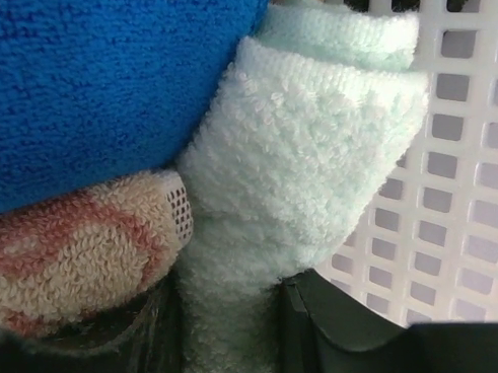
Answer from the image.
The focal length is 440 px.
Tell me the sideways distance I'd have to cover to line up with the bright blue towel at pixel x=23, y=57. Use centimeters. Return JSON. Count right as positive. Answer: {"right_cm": -2.5}
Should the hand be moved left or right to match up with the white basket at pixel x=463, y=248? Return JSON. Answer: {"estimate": "right"}
